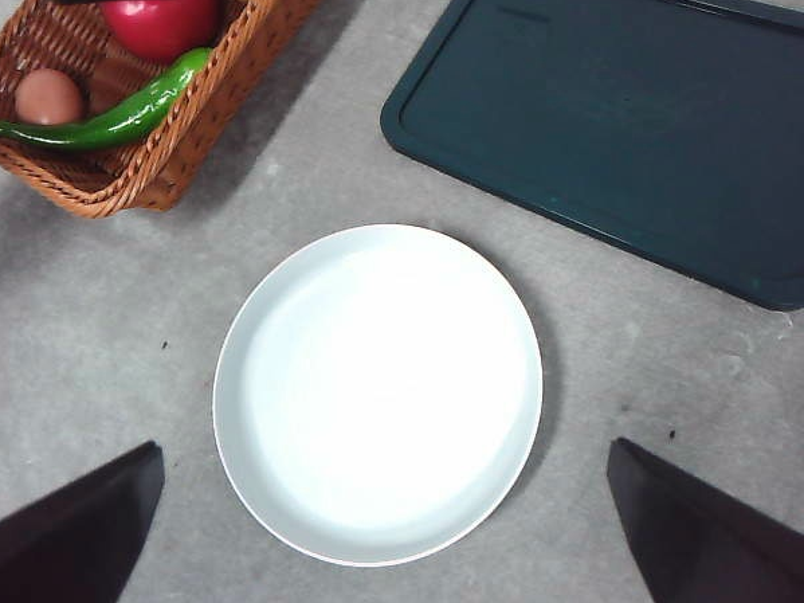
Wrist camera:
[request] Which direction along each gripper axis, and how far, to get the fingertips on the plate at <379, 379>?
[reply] 0.004 meters to the left; 0.086 meters down; 0.200 meters forward
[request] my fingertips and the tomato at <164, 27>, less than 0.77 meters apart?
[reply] Yep
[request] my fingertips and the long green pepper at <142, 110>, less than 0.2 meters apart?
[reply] Nope
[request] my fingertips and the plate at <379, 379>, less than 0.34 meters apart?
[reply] Yep
